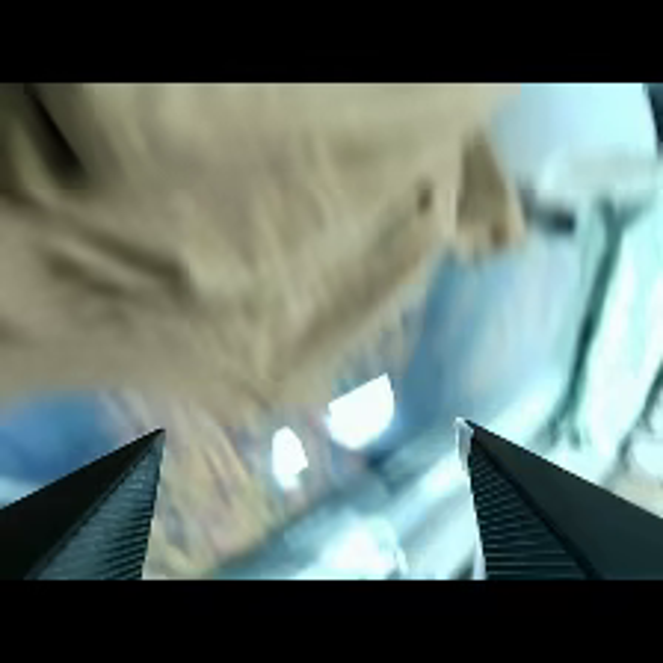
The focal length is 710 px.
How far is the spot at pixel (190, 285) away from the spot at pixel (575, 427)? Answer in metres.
0.643 metres

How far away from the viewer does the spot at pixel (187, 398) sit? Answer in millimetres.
369 millimetres

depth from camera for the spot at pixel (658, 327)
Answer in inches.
34.9 inches

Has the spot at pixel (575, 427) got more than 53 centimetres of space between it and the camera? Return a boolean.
true

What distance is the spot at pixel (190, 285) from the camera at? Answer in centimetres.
35.1 centimetres

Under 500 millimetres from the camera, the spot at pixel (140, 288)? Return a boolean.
true

